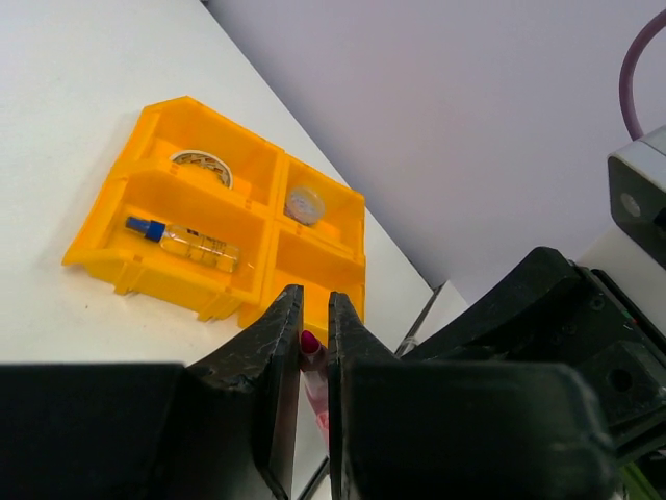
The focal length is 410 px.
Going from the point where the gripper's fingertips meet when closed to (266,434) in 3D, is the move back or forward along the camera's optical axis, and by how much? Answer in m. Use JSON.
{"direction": "back", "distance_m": 0.075}

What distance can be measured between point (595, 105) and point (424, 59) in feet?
0.827

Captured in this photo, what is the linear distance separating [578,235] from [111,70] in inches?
28.39

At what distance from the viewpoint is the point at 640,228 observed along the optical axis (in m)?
0.147

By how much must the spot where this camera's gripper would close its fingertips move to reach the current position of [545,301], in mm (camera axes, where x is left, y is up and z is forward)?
(-93, -3, 16)

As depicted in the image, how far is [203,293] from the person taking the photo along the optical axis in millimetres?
409

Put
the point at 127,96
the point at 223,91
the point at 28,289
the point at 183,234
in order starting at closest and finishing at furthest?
the point at 28,289 < the point at 183,234 < the point at 127,96 < the point at 223,91

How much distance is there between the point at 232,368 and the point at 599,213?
2.215 ft

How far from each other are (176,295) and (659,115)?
62.9 centimetres

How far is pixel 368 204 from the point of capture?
0.798 meters

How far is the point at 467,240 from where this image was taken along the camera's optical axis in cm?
72.7

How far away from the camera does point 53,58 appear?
500mm

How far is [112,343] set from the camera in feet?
1.280

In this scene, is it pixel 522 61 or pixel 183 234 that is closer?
pixel 183 234

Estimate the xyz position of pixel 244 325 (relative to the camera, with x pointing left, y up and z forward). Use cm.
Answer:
(10.3, -8.3, 47.4)

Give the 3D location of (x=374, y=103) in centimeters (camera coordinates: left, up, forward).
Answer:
(-7.1, 25.9, 70.4)

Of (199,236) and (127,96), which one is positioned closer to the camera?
(199,236)

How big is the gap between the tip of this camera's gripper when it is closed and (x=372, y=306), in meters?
0.495

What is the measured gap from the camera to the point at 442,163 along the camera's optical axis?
690 mm

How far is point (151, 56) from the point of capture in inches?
23.79

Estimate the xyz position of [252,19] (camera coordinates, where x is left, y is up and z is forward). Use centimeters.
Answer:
(15.0, 43.5, 75.2)

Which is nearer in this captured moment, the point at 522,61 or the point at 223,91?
the point at 522,61

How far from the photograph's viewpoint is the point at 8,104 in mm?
440

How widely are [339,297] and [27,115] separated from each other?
1.607 feet

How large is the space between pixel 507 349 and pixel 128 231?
40.7cm

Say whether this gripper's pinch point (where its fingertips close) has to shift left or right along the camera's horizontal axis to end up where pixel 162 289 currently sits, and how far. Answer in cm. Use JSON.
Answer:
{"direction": "left", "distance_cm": 16.6}

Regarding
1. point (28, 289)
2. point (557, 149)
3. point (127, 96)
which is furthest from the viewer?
point (557, 149)
